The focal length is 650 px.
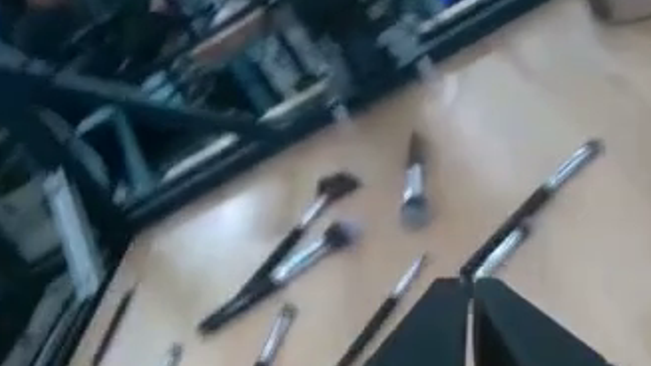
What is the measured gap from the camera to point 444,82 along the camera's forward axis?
61.4cm

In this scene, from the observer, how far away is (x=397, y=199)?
0.47 metres

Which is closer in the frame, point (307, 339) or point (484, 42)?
point (307, 339)

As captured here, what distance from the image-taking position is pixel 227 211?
660 mm

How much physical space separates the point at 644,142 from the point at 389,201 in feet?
0.62

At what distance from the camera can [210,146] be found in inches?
31.78

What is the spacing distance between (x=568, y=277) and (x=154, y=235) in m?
0.53

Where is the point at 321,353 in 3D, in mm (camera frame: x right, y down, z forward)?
(-1, 98, 372)

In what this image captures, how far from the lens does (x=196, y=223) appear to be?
0.68 metres

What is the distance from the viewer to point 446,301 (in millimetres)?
93

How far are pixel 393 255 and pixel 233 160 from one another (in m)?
0.37

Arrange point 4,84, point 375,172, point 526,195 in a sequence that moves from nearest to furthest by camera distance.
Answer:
point 526,195
point 375,172
point 4,84

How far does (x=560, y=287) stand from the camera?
302mm

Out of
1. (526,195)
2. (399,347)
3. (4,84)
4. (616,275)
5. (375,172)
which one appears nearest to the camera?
(399,347)

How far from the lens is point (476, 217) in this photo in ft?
1.28

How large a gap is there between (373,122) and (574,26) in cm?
20.5

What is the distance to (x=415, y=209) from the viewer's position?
43.6 centimetres

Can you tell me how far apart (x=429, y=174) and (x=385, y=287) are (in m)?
0.12

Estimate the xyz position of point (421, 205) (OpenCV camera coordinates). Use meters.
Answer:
(0.066, 0.016, 0.438)

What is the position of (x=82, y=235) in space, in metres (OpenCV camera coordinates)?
(-0.264, 0.059, 0.749)

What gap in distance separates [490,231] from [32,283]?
0.69 m

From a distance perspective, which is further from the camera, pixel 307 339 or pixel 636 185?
pixel 307 339

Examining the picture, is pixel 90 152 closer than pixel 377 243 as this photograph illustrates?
No
